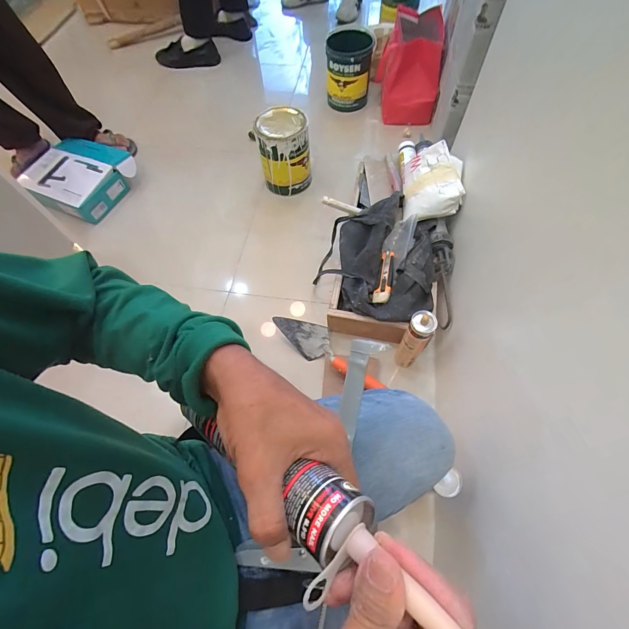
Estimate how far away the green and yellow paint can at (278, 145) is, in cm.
106.3
